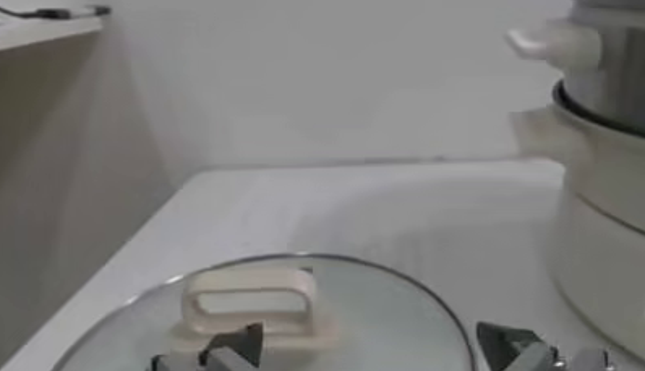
* **the spot at (595,86) observed depth:** 312 mm
* **distance from camera to the spot at (362,282):** 437 mm
* **depth reading for the spot at (339,161):** 718 mm
* **range to the spot at (98,224):** 811 mm
* **camera depth of the spot at (146,177):** 771 mm
